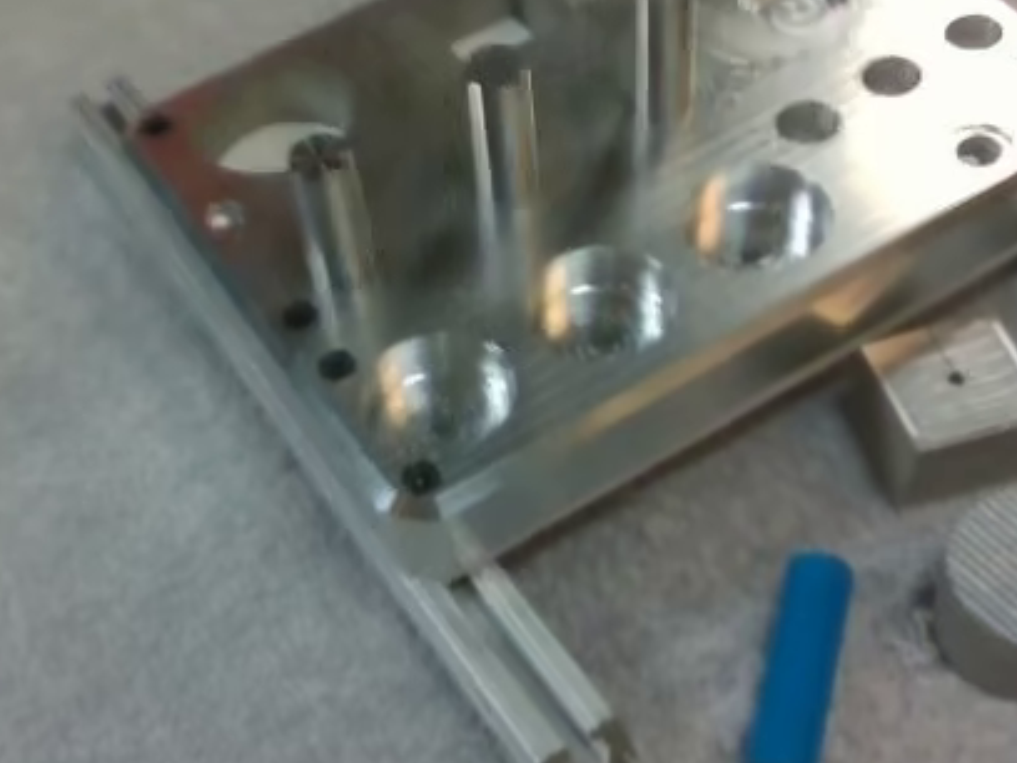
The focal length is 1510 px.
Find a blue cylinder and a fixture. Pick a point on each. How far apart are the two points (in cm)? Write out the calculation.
Blue cylinder: at (798, 664), depth ≈ 39.2 cm
Fixture: at (611, 215), depth ≈ 43.1 cm
Offset across the image ≈ 13.1 cm
Depth offset = 43.1 - 39.2 = 3.9 cm
Total distance = sqrt(offset across the image^2 + depth offset^2) = sqrt(13.1^2 + 3.9^2) = 13.7 cm
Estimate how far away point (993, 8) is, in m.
0.460
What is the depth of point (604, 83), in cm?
46.1
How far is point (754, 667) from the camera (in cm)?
41.1
